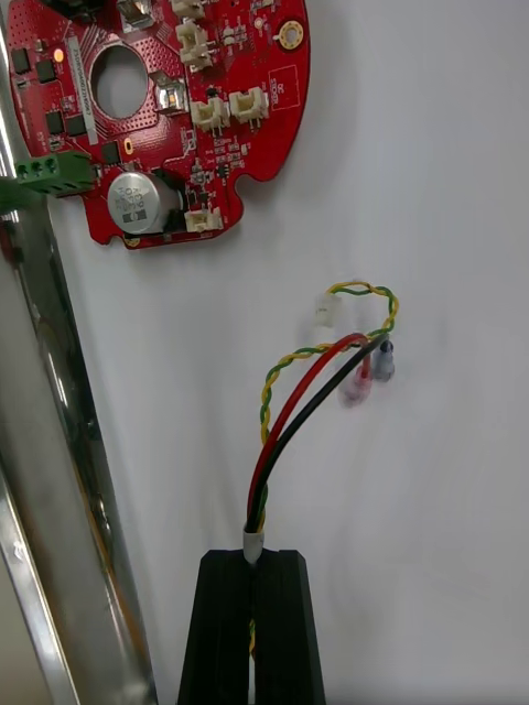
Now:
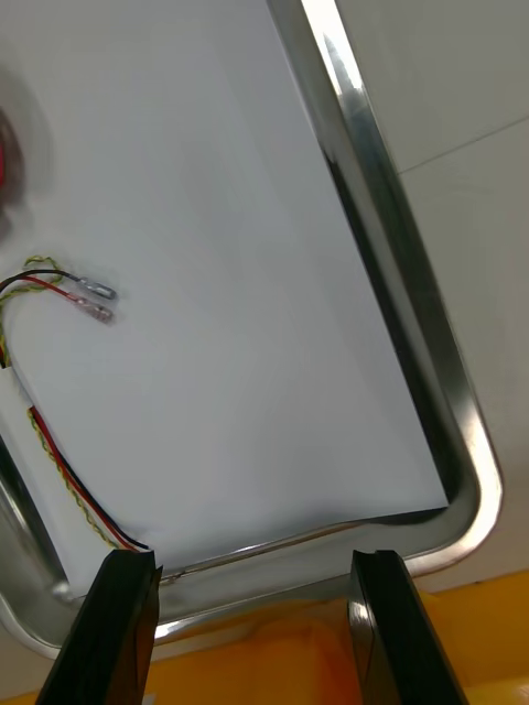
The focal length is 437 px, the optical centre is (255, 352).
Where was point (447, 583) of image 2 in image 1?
out of view
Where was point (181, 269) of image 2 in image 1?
[478, 369]
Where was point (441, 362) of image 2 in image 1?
out of view
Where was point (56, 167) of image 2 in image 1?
[346, 167]
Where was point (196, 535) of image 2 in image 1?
[347, 682]
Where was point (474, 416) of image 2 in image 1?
out of view
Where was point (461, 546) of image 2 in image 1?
out of view
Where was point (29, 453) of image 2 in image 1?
[152, 536]
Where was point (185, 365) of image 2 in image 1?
[426, 491]
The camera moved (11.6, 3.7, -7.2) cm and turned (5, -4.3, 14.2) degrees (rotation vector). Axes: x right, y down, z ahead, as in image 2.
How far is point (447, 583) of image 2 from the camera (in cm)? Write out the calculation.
In image 1: out of view, so can't triangulate
Depth by eye ~ 22.4 cm
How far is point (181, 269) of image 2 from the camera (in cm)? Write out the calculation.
In image 1: (478, 369)
Lens distortion: small
Corrected for the turn = (478, 369) rotated by (-5, 4.3, -14.2) degrees = (523, 346)
Shift in x = 523 - 181 = 342 px
Pixels from centre = 523 - 255 = 268 px
Depth = (focal length * move right - pixels from centre * move ahead) / shift = (437 * 11.6 - 268 * (-7.2)) / 342 = (5069.2 - (-1929.6)) / 342 = 6998.8 / 342 = 20.5 cm
